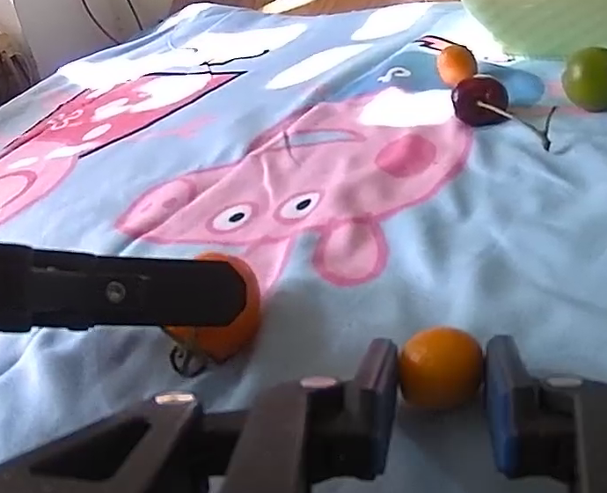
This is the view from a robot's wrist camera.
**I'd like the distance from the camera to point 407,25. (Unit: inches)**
18.6

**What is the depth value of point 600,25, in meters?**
0.305

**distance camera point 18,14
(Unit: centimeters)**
76.5

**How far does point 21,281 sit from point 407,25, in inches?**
15.9

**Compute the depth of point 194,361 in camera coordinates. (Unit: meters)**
0.208

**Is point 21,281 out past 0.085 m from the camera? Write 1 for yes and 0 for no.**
1

